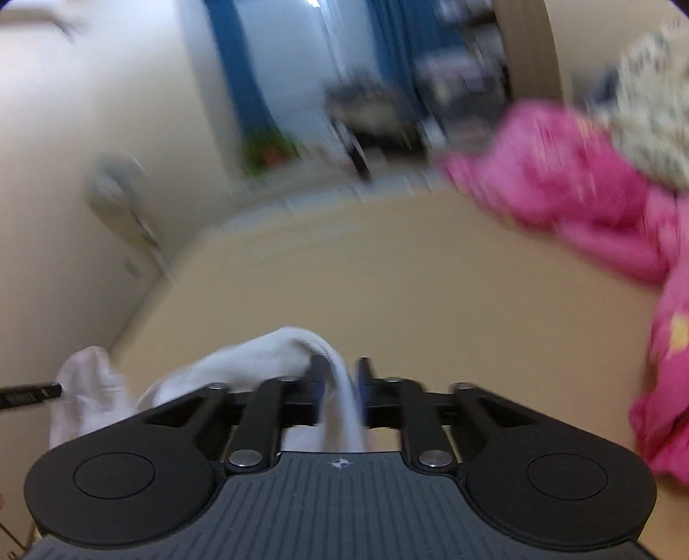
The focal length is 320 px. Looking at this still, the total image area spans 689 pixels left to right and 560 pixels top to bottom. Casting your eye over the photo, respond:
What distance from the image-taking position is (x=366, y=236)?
3.314 ft

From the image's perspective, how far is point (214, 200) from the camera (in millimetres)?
2094

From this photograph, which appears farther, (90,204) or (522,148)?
(90,204)

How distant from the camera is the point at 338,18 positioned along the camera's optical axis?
1.924 meters

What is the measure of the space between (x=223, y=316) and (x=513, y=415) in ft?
2.721

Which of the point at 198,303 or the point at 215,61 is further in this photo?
the point at 215,61

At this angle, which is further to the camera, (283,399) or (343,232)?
(343,232)

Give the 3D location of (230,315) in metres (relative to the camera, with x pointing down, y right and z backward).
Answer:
(0.067, -0.296, -0.815)

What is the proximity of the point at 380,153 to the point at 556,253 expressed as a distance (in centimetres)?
152.0

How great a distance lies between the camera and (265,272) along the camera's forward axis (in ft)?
3.193

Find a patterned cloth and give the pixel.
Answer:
(654, 107)

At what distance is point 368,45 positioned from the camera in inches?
80.78

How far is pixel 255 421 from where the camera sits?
2.85 inches

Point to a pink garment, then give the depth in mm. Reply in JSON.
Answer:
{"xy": [560, 181], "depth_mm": 669}

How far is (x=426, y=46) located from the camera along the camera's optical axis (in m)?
1.959

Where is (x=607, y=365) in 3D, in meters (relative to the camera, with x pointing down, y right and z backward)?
(0.133, 0.469, -0.410)

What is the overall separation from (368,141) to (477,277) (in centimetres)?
157.4

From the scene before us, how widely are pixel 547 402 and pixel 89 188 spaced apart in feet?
7.947

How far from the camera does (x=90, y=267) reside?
64.20 inches
